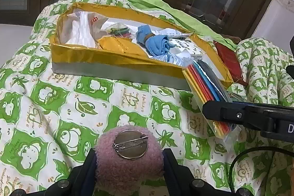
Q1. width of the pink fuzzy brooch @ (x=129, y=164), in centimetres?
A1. 4.6

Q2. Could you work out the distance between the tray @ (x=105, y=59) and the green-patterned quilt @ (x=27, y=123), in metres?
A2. 0.110

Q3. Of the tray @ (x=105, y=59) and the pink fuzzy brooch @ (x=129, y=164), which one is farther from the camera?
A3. tray

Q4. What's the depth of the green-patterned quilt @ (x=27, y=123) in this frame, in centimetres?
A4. 13.2

